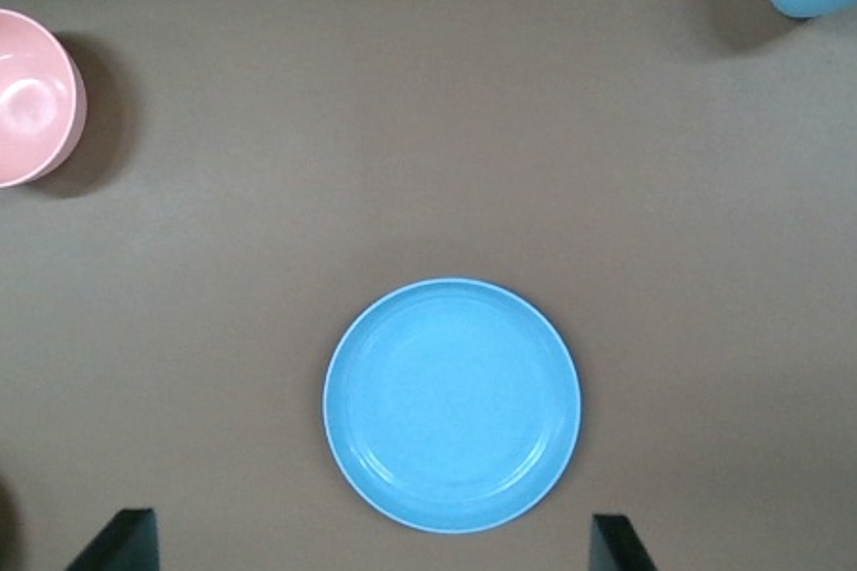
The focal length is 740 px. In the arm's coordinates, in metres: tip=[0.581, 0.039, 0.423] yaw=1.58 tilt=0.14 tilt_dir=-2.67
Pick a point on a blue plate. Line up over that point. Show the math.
Blue plate: pixel (452, 389)
Where the gripper would land: (444, 344)
Offset right in the picture ≈ 0.006 m
Offset up in the picture ≈ -0.036 m
Picture right, in the arm's axes = (cos(yaw), sin(yaw)) = (cos(1.58), sin(1.58)) = (-0.009, 1.000)
Picture up, in the arm's axes = (-sin(yaw), cos(yaw)) = (-1.000, -0.009)
Move = offset right × picture right + offset up × picture up = 0.006 × (-0.009, 1.000) + (-0.036) × (-1.000, -0.009) = (0.036, 0.006) m
Target = tip + move = (0.581, 0.039) + (0.036, 0.006) = (0.617, 0.045) m
Distance to move = √(0.036² + 0.006²) = 0.036 m
Already lined up (within 0.02 m)? 0.036 ≥ 0.02, so no
